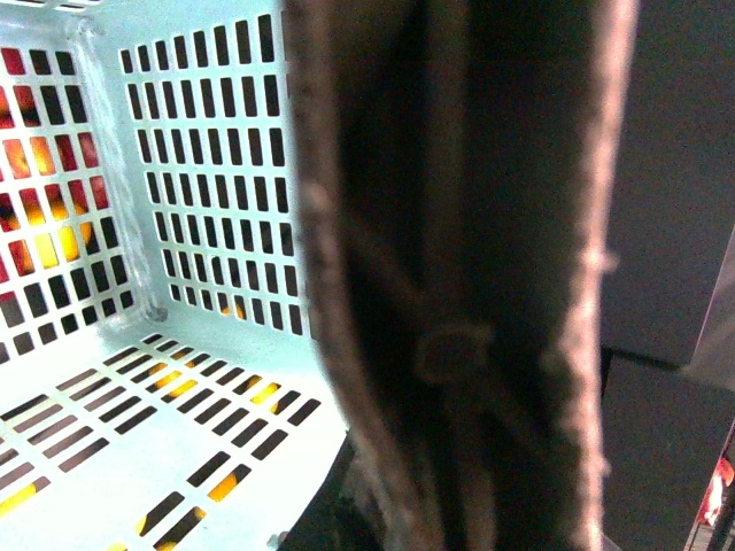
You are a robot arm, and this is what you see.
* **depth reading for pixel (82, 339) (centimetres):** 30.0
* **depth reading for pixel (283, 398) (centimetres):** 27.0
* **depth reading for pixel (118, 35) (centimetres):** 25.9
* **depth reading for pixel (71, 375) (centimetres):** 28.5
